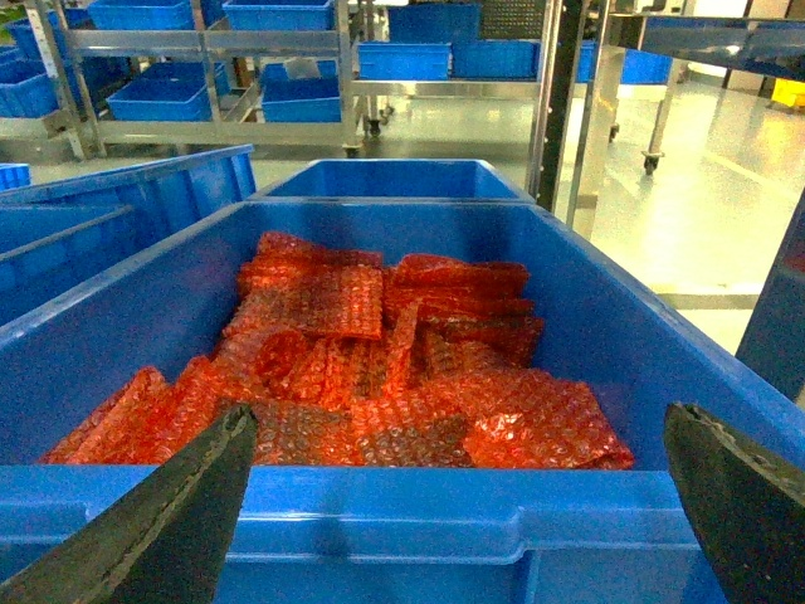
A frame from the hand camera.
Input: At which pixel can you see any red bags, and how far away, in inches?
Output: (366, 379), 15.3 inches
